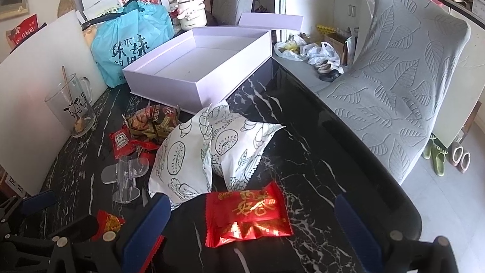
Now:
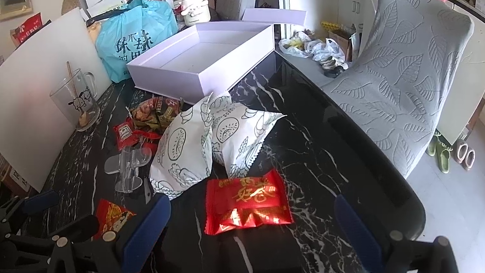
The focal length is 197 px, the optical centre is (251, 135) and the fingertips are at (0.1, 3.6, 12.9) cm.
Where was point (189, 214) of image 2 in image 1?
[189, 226]
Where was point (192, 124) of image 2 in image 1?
[191, 137]
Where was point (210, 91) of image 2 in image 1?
[207, 100]
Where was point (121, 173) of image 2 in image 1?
[118, 183]
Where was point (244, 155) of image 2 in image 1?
[243, 167]
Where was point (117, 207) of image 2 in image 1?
[115, 218]
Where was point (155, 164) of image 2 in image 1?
[154, 178]
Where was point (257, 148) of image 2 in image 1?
[256, 161]
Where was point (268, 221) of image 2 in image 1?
[268, 233]
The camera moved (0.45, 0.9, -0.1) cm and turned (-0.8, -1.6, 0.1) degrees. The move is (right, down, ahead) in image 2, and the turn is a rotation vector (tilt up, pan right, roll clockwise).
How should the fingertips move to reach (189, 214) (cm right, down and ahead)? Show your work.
Same point in image 1: (189, 226)
Lens distortion: too large to triangulate
Depth ≈ 17.8 cm
Right of the camera ≈ -6.1 cm
Down from the camera ≈ 7.9 cm
From the fingertips = (right, down, depth) - fingertips = (-6.1, 7.9, 17.8) - (0.1, 3.6, 12.9) = (-6.2, 4.3, 4.9) cm
Is that point where the fingertips would close? no
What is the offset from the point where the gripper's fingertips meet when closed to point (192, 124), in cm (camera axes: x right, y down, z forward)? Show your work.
Same point in image 1: (191, 137)
Lens distortion: too large to triangulate
Depth ≈ 16.0 cm
Right of the camera ≈ -5.0 cm
Down from the camera ≈ -0.9 cm
From the fingertips = (right, down, depth) - fingertips = (-5.0, -0.9, 16.0) - (0.1, 3.6, 12.9) = (-5.1, -4.5, 3.1) cm
Is that point where the fingertips would close? no
